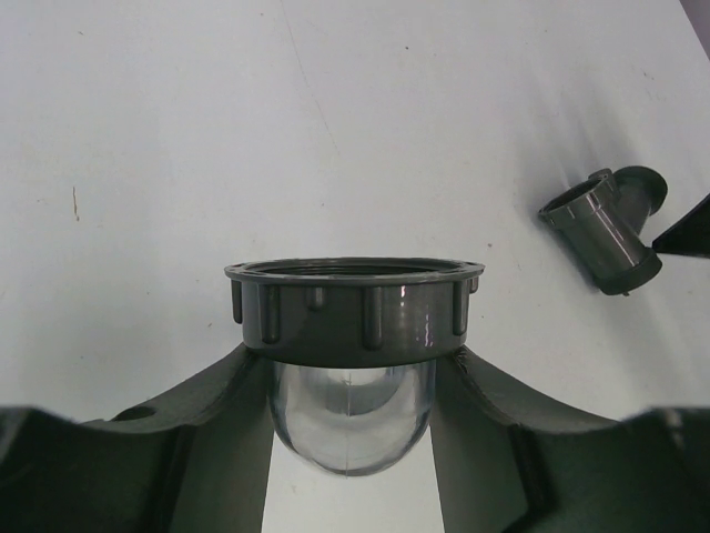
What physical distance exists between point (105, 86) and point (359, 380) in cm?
34.0

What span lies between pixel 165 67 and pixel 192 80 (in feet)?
0.075

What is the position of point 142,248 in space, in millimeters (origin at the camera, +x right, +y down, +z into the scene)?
(-151, -15, 301)

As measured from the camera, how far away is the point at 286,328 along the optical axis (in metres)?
0.101

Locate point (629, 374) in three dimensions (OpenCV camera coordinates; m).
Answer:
(0.261, 0.101, 0.414)

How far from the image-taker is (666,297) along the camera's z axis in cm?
46.3

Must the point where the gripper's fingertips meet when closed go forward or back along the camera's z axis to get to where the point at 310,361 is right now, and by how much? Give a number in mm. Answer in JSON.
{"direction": "back", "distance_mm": 49}

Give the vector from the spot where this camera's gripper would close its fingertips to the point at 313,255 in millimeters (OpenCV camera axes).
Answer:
(-34, -29, 194)

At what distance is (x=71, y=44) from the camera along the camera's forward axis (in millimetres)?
331

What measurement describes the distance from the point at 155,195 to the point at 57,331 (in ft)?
0.365

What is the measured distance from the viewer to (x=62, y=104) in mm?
314

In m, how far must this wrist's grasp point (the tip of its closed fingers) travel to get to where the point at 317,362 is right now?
0.050

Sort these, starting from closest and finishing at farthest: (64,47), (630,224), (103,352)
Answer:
1. (103,352)
2. (64,47)
3. (630,224)

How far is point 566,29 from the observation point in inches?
21.77

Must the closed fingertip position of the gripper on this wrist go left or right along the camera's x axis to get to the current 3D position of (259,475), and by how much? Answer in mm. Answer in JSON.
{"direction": "left", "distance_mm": 24}

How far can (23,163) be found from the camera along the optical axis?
0.292 m

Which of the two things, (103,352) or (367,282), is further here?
(103,352)

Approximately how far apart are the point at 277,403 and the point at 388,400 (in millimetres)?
31

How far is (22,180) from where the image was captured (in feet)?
0.946

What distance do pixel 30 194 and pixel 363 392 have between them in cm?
29.6

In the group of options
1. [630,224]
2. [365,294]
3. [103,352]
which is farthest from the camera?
[630,224]

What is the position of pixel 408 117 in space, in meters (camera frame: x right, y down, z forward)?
(0.049, -0.148, 0.419)

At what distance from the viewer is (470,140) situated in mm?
437

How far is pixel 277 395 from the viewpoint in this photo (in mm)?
117

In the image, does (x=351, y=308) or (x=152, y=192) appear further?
(x=152, y=192)

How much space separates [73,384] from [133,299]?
0.202 ft
